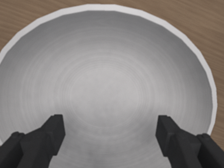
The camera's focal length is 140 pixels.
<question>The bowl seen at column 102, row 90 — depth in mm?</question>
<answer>153 millimetres</answer>
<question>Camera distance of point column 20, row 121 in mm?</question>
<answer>133 millimetres</answer>
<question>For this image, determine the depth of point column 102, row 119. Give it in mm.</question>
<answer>167 millimetres</answer>
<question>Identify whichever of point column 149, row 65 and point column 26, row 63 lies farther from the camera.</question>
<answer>point column 149, row 65</answer>
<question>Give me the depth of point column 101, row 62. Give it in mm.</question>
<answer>140 millimetres</answer>
